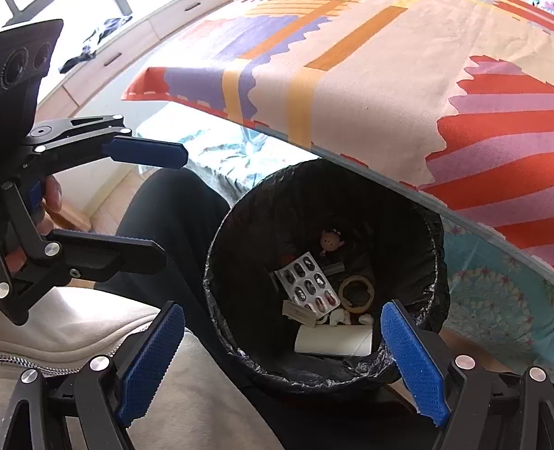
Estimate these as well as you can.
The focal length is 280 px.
Need to know if the bright patterned cover at x=426, y=71 is further from the camera than the black bag at x=428, y=227. Format: JSON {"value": false}
Estimate the real-world distance between the bright patterned cover at x=426, y=71 and the surface at x=436, y=392. Use millimetres. Format: JSON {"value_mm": 222}
Estimate how far from the lens the tape roll at x=357, y=291 is. Use millimetres. Format: JSON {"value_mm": 365}
Estimate how far the tape roll at x=357, y=291 lies from the black bag at x=428, y=227 in the physical scene. Use millimetres. Format: JSON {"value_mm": 164}
Guess how far the surface at x=338, y=219 is from the lens. Use millimetres. Format: JSON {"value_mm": 399}
How far apart are the surface at x=263, y=280 and the surface at x=366, y=217 in real space, point to point in millimetres? Format: JSON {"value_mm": 157}
